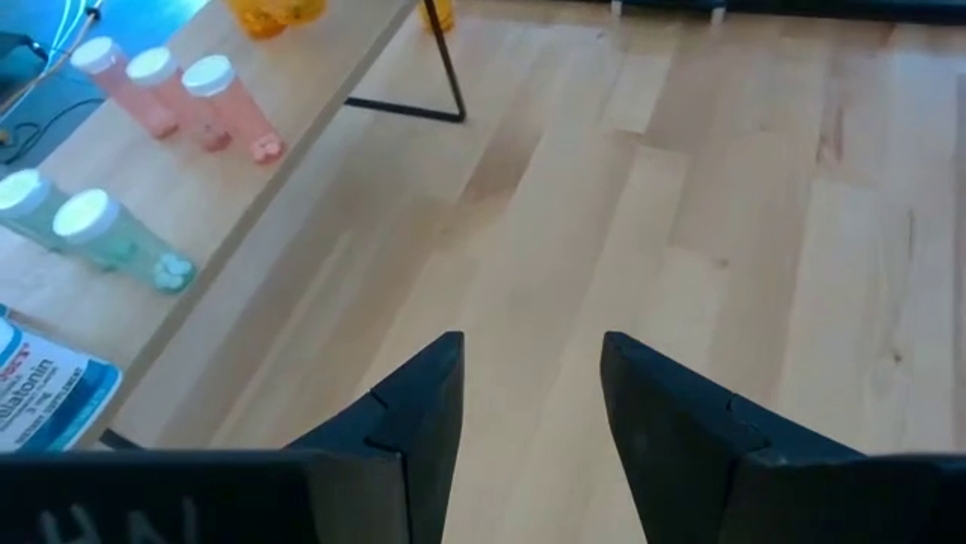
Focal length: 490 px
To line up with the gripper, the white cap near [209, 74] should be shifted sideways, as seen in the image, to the right.
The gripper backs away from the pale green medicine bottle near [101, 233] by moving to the right.
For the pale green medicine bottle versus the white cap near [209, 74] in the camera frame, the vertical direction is down.
